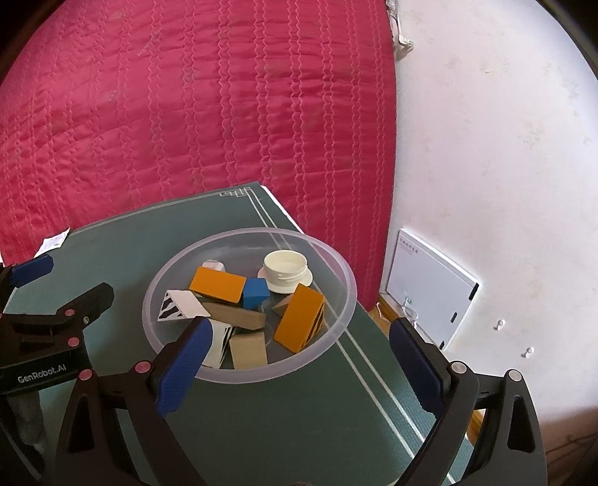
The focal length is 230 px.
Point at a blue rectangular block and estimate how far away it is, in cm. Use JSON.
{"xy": [256, 292], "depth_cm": 22.7}
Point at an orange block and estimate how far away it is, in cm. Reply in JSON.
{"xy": [215, 284], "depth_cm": 22.6}
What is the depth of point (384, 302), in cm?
105.8
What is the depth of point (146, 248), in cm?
35.7
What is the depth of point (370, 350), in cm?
19.6
